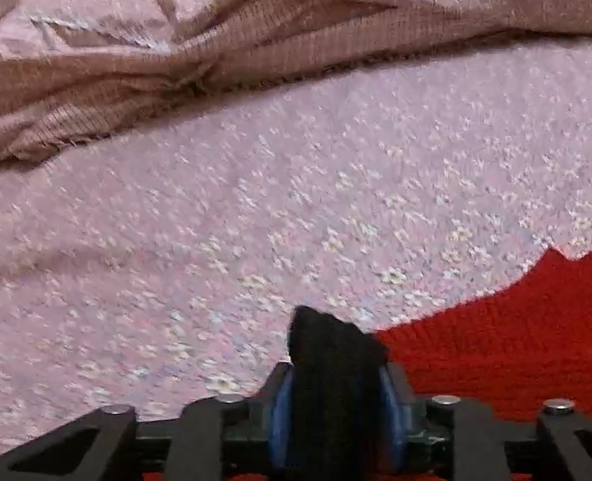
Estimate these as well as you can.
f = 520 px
Give a pixel on a floral pink bedsheet, and its distance along the optical axis in cm. Answer n/a if you can't see it. -> 269,208, 33 centimeters
